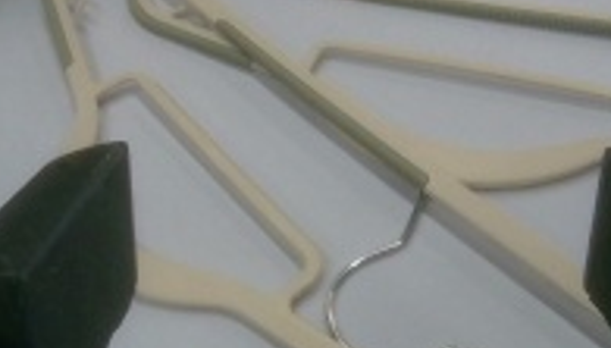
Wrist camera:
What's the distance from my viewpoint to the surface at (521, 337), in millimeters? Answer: About 224 mm.
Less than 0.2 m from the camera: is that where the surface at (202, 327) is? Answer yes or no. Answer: No.
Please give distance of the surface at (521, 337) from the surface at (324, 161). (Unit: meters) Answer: About 0.105 m.
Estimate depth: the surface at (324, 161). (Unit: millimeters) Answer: About 286 mm.
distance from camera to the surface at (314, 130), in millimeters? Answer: About 299 mm.
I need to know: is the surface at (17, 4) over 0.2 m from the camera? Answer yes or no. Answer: Yes.
